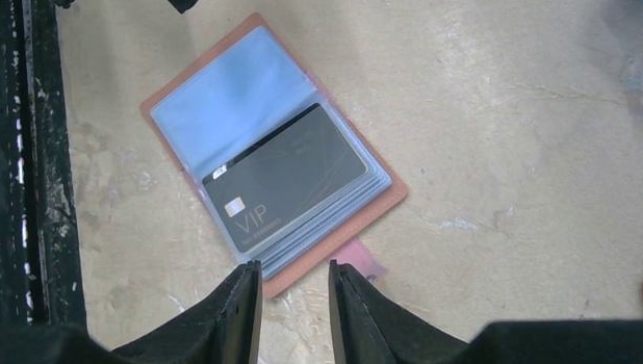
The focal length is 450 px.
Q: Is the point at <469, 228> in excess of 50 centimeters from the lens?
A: no
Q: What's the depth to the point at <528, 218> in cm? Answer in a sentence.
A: The point at <528, 218> sits 25.3 centimeters from the camera.
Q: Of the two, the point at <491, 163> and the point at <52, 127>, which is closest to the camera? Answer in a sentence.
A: Checking the point at <491, 163> against the point at <52, 127>, the one with less depth is the point at <491, 163>.
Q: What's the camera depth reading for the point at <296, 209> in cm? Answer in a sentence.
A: The point at <296, 209> lies at roughly 25.4 centimeters from the camera.
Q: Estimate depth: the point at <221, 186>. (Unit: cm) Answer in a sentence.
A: Measured from the camera, the point at <221, 186> is 26.6 centimeters away.
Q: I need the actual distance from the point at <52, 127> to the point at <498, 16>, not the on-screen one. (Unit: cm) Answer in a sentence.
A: A straight line from the point at <52, 127> to the point at <498, 16> would be 31.3 centimeters long.
